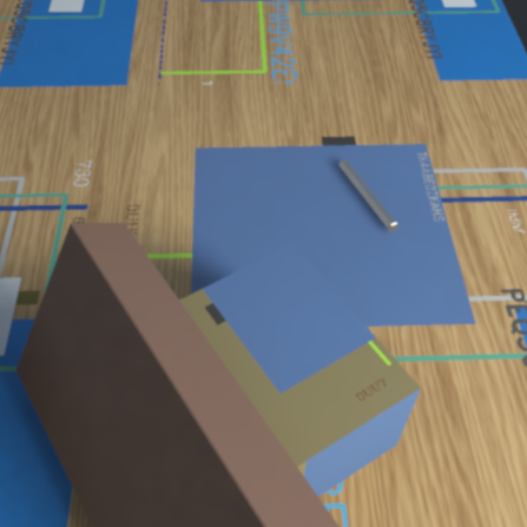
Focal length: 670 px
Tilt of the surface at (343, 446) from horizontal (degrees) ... 90 deg
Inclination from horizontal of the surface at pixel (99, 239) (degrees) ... 31 deg
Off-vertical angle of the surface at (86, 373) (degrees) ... 31 deg
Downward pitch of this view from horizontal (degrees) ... 51 deg
